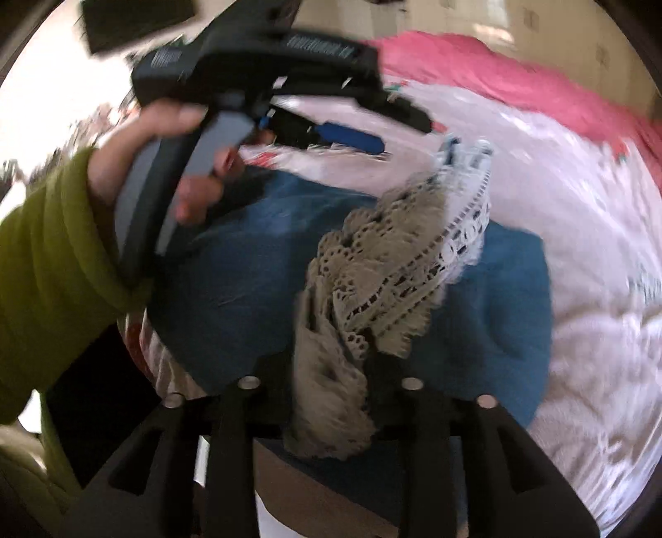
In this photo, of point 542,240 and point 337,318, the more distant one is point 542,240.
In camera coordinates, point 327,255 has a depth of 12.7 centimeters.
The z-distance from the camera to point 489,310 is 12.9 centimeters.
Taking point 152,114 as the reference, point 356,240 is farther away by 5.5 centimeters.
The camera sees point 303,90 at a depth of 9.5 centimeters.
